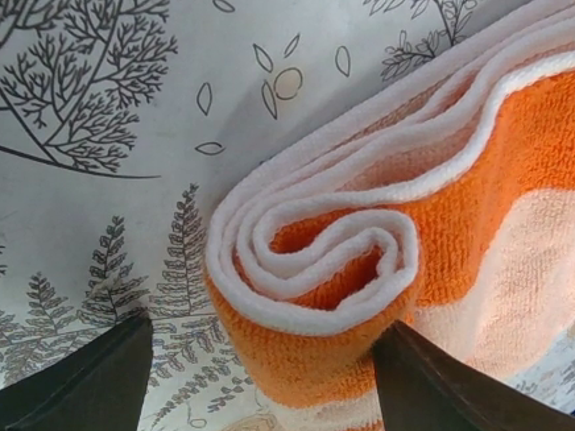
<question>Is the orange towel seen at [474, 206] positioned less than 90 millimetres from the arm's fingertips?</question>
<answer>Yes</answer>
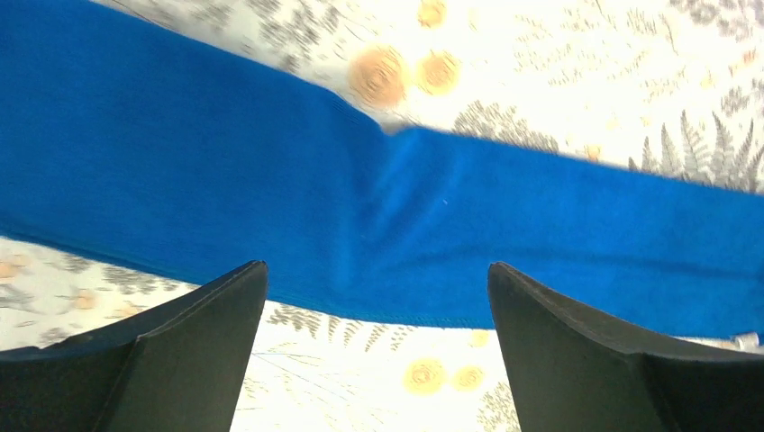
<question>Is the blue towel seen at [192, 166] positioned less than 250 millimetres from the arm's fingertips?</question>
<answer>Yes</answer>
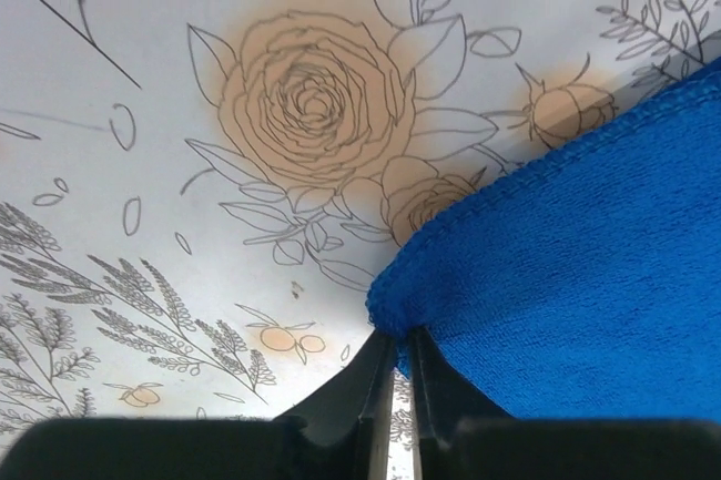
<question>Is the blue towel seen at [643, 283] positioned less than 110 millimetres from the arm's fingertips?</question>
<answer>Yes</answer>
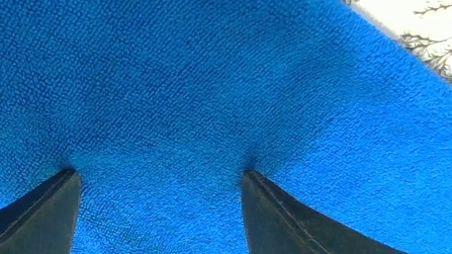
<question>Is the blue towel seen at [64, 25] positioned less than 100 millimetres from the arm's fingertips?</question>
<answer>Yes</answer>
